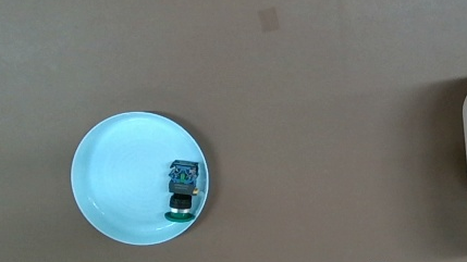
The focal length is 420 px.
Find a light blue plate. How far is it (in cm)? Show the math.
Location: (123, 158)
Opposite edges: (139, 112), (139, 244)
Apparent size = 244 - 112 = 132 px
Real size ~ 18.2 cm
Depth = focal length * real size / apparent size = 420 * 18.2 / 132 = 57.9 cm
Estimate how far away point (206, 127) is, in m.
0.575
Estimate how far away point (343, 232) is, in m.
0.593
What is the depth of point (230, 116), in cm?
57.3
